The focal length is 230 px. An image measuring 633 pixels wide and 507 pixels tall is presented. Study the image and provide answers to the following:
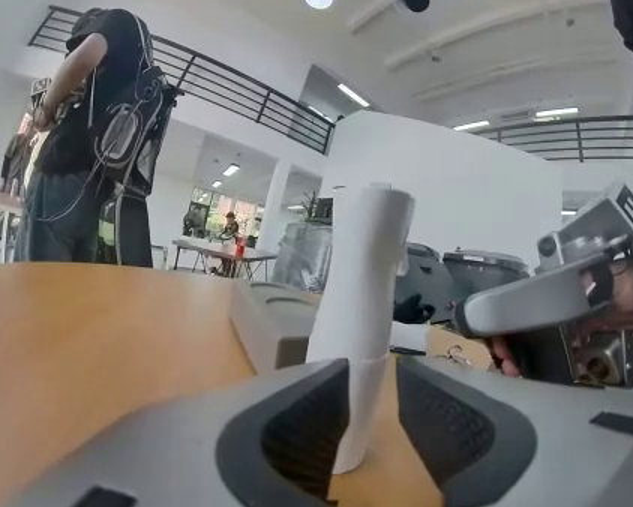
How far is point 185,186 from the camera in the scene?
7.565 m

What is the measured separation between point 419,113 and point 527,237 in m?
7.005

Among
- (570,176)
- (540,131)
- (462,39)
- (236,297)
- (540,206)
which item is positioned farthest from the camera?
(462,39)

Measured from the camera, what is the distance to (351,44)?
489.0 centimetres

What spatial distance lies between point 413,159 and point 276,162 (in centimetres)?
299.1

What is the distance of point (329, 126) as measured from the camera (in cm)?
535.6

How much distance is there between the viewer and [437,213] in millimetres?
2671

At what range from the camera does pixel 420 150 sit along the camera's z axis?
3000 mm

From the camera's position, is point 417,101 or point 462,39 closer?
point 462,39

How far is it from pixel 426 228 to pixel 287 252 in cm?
201.5

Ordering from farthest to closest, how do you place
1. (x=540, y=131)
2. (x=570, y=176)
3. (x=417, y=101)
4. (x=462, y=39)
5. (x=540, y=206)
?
(x=417, y=101)
(x=462, y=39)
(x=540, y=131)
(x=570, y=176)
(x=540, y=206)

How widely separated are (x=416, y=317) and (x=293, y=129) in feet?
16.978

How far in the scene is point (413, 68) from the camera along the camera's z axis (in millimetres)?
5144

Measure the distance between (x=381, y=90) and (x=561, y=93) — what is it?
561.1cm

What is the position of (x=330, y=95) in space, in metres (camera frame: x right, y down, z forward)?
(0.254, -5.123, 6.429)

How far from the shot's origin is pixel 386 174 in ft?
11.613

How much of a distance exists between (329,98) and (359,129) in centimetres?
329.4

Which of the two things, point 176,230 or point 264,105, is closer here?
point 264,105

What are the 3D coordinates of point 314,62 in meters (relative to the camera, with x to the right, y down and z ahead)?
(-0.295, -4.809, 4.724)

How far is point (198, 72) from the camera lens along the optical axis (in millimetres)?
3607

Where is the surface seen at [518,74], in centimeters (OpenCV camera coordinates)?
(527.9, -506.9, 354.9)

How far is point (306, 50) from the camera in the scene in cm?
455.4
